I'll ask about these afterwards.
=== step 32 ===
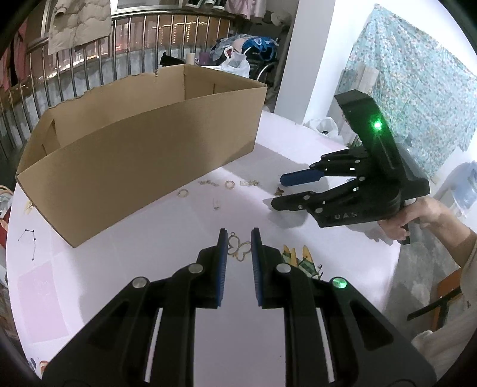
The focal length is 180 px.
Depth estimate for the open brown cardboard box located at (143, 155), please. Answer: 14.7 cm
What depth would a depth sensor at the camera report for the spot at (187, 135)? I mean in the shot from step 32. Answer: 17.7 cm
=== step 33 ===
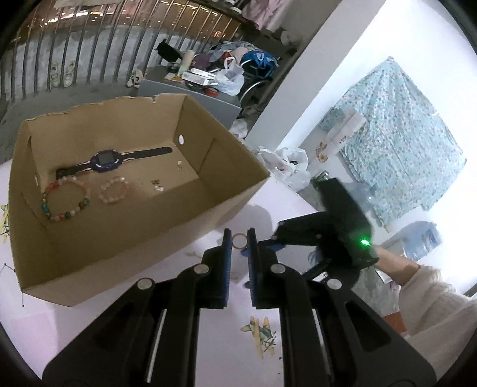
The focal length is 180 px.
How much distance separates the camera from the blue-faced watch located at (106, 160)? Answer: 24.3 cm
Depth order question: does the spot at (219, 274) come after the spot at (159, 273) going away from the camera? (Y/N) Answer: N
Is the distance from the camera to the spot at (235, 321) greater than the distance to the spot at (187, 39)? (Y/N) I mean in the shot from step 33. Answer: N
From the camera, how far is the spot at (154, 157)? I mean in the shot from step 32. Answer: 16.0 cm
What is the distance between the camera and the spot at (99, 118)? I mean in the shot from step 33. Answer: 20.3 cm
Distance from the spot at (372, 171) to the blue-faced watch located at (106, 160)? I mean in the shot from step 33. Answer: 176.9 cm
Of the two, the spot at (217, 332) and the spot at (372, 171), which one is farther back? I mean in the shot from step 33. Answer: the spot at (372, 171)
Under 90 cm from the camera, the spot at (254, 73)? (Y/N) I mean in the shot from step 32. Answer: N
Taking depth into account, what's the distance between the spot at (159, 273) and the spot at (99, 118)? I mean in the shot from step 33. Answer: 24.4 cm
